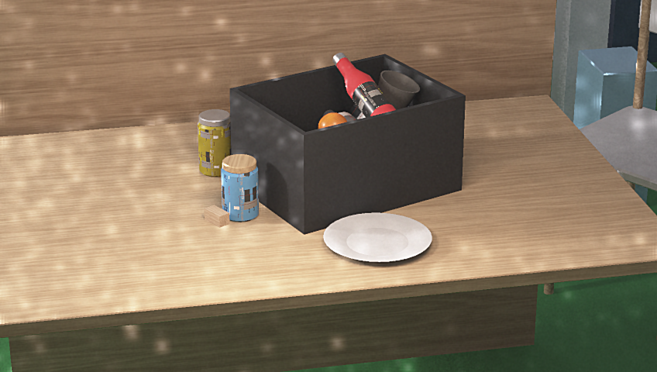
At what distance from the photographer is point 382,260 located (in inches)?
120.32

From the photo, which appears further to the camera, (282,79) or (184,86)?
(184,86)

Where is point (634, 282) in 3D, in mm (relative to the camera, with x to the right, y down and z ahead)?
(887, 279, 4530)

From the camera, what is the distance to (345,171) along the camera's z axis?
318.7 centimetres

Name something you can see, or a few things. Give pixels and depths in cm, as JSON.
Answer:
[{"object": "bottle", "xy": [362, 88], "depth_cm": 329.1}, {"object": "jar", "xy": [240, 187], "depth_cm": 319.9}]

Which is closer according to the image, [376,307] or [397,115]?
[397,115]

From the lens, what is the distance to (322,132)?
3118 millimetres

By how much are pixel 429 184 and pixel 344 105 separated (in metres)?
0.303

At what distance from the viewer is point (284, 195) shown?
3.220 meters

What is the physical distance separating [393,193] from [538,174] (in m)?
0.373

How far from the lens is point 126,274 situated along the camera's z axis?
3030 millimetres

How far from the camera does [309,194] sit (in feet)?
10.358

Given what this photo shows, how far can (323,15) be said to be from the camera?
145.58 inches

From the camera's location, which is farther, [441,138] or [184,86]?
[184,86]

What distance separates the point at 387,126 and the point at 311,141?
0.601ft

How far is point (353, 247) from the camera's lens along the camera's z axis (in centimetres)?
312.7

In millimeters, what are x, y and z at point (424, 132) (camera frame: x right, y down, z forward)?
(200, -112, 3263)

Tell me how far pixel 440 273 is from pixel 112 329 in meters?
1.191
